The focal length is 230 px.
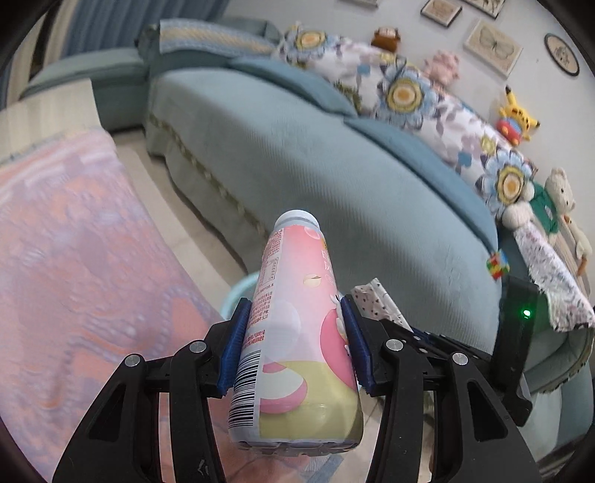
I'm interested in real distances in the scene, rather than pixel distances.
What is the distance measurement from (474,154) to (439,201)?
0.342 m

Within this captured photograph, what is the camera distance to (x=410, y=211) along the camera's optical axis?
44.8cm

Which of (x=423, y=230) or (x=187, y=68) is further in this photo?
(x=187, y=68)

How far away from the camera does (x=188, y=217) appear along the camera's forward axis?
2.424 feet

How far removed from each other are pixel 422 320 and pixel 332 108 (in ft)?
2.389

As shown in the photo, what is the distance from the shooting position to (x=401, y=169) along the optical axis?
1.940 ft

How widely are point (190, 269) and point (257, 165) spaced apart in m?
0.364

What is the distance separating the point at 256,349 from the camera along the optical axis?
82 mm

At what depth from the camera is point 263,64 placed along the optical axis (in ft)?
2.567

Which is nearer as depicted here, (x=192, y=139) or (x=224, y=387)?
(x=224, y=387)

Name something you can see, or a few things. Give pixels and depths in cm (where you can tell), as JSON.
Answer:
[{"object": "long teal fabric sofa", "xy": [334, 156], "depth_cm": 47.5}, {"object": "white cap", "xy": [297, 217]}, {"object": "worktop", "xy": [74, 242]}]

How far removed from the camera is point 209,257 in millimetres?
677

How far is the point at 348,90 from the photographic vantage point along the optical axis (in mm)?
810

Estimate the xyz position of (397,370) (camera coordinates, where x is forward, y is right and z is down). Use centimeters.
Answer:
(6.1, 3.2, 4.0)

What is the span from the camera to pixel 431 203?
528 mm

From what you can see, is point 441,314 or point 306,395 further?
point 441,314

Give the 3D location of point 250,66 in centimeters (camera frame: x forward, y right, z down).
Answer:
(78.5, -21.4, -81.3)

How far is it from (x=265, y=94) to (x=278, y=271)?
72.6 centimetres
